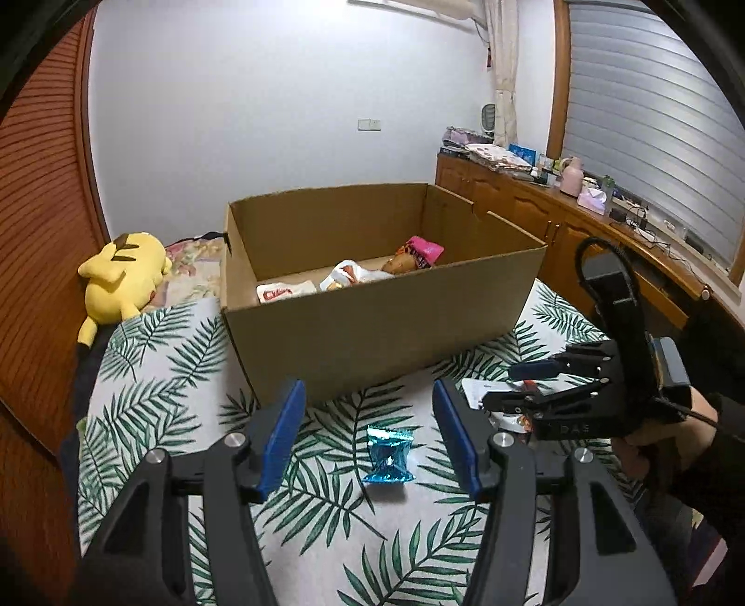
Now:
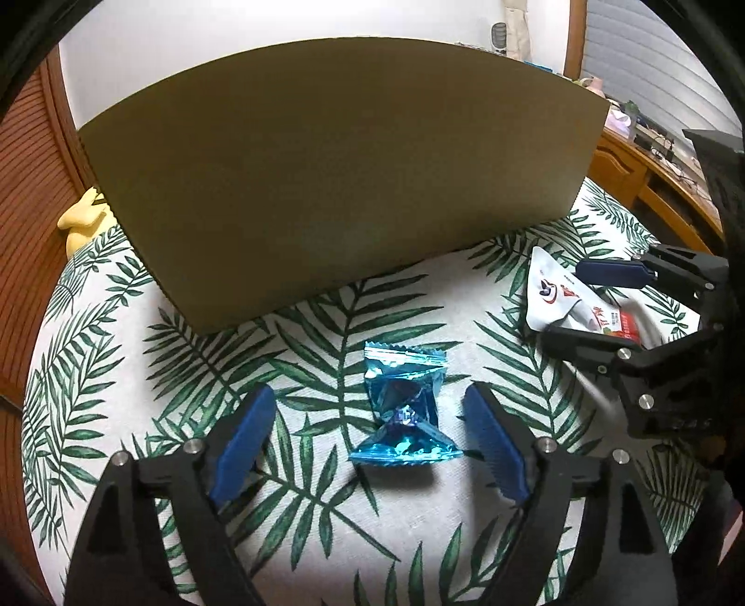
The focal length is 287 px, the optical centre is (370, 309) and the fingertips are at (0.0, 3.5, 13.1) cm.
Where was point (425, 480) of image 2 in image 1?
[399, 497]
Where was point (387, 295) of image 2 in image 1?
[380, 398]
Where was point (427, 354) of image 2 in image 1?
[401, 432]
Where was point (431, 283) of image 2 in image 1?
[406, 391]
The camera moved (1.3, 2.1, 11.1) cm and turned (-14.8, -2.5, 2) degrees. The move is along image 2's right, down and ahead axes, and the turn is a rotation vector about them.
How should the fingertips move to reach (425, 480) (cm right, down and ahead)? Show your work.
Same point in image 1: (399, 497)
Lens distortion: too large to triangulate
Estimated depth ≈ 9.8 cm
Right of the camera ≈ 2.2 cm
Down from the camera ≈ 6.8 cm
Offset = (right, down, depth) - fingertips = (2.2, 6.8, 9.8) - (0.0, 3.5, 13.1) = (2.2, 3.3, -3.3) cm
Between the fingers? no
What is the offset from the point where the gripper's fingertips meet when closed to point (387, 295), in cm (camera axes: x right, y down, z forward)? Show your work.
Same point in image 1: (380, 398)
Lens distortion: too large to triangulate
Estimated depth ≈ 15.5 cm
Right of the camera = (x - centre x) * depth / focal length = (387 - 370) * 15.5 / 287 = 0.9 cm
Down from the camera = (y - centre y) * depth / focal length = (295 - 309) * 15.5 / 287 = -0.8 cm
Offset = (right, down, depth) - fingertips = (0.9, -0.8, 15.5) - (0.0, 3.5, 13.1) = (0.9, -4.3, 2.4) cm
Between the fingers? no
